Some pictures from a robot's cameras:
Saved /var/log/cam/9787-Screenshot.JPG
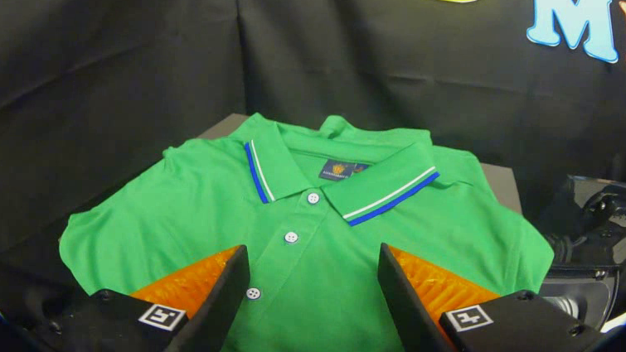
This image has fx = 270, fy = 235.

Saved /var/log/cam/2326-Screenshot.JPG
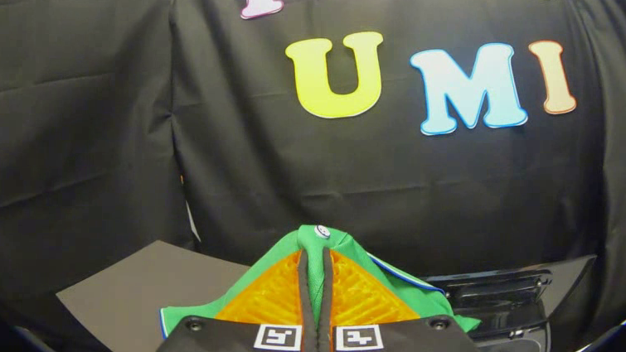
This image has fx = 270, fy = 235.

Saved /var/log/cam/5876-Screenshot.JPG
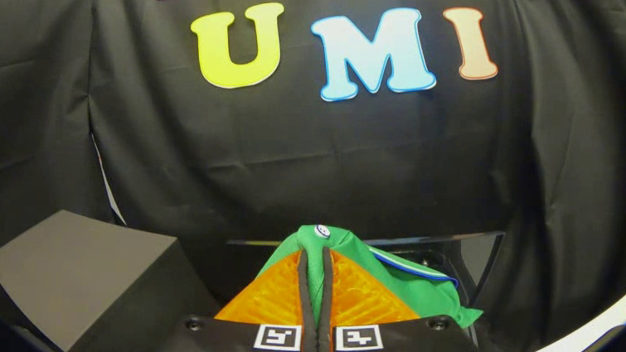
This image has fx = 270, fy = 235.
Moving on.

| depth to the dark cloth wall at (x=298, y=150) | 0.856 m |
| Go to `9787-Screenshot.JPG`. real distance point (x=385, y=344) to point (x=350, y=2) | 0.842 m |
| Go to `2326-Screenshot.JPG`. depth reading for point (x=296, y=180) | 0.931 m |
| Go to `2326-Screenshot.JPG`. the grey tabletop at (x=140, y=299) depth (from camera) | 0.322 m |
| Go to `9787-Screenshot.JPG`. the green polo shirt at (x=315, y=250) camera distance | 0.185 m |
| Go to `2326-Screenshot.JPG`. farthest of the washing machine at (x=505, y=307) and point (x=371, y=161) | Point (x=371, y=161) |
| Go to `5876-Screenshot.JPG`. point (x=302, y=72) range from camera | 0.791 m |
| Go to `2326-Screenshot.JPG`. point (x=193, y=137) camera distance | 0.938 m |
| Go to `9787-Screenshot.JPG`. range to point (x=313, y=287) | 0.160 m |
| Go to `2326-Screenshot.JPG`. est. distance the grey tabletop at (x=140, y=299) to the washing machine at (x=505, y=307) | 0.558 m |
